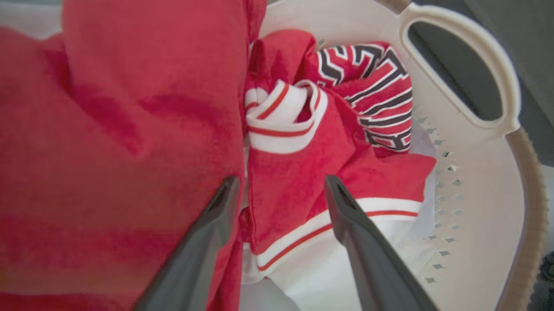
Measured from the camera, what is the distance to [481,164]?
0.154 meters

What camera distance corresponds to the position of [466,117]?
0.153 metres

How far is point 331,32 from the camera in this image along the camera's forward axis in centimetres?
16.6

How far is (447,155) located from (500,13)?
18.8 centimetres

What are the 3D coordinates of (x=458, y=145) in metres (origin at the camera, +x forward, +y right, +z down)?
(0.166, 0.147, -0.015)

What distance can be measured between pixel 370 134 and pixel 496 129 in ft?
0.272

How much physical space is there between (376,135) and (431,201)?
3.19 inches

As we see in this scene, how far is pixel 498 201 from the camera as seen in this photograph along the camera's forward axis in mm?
142

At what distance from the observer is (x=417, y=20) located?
0.459 feet

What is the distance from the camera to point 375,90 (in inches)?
6.04

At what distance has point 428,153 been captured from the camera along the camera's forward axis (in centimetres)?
18.6

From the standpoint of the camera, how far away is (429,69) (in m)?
0.155

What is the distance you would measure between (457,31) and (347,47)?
68mm

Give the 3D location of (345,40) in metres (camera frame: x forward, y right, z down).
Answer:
(0.170, 0.056, -0.102)

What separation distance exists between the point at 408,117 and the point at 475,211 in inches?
3.48

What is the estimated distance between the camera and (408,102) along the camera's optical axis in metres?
0.154

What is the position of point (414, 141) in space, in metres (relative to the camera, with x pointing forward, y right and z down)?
(0.189, 0.125, -0.021)

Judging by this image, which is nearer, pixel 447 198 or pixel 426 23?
pixel 426 23

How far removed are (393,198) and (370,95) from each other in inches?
3.13
